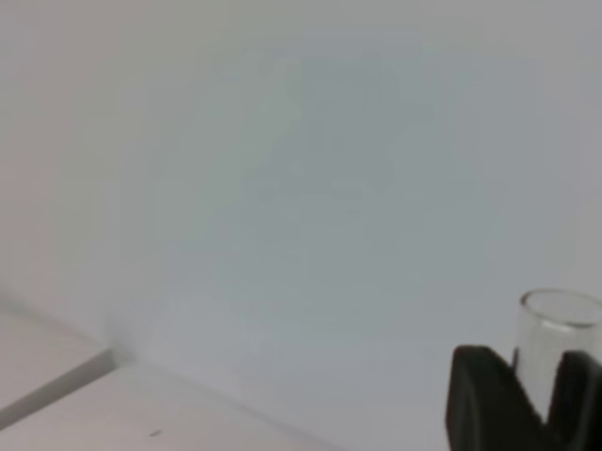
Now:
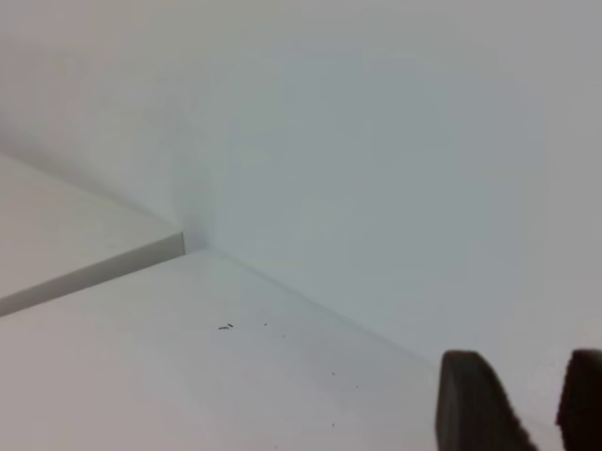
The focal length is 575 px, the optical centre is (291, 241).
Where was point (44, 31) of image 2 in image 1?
out of view
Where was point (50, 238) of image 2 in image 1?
out of view
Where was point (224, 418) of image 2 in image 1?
out of view
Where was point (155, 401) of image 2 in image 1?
out of view
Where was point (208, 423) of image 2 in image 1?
out of view
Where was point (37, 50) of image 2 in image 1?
out of view
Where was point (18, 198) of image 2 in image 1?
out of view
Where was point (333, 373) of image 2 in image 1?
out of view
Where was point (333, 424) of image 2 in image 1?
out of view
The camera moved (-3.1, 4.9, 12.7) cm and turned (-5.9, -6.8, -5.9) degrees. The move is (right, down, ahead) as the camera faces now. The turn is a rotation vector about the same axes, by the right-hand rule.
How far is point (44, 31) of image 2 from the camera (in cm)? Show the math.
Same point in image 1: out of view, so can't triangulate
Depth ≈ 68.0 cm
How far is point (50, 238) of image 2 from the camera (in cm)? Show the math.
Same point in image 1: out of view, so can't triangulate
Depth ≈ 57.7 cm
